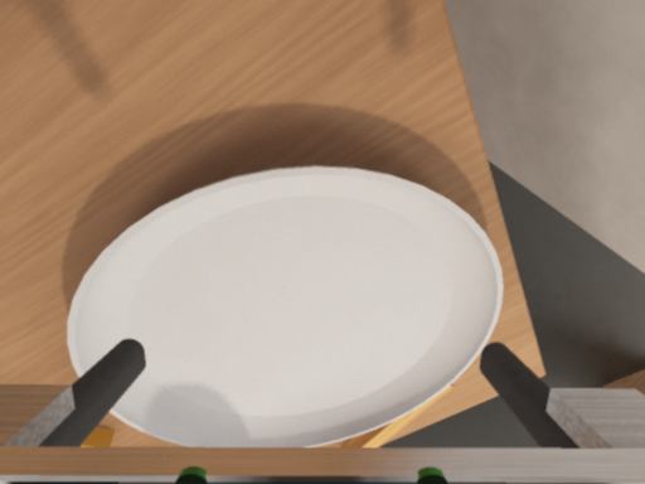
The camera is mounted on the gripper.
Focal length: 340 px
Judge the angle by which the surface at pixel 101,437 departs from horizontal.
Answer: Around 90°
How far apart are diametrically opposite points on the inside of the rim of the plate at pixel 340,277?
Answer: Around 0.229m
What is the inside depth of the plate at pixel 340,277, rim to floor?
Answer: Around 0.017m
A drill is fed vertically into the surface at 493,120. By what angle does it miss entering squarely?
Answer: Around 90°
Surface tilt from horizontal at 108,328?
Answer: Around 33°
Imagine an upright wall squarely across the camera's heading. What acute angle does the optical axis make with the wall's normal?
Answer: Around 52°
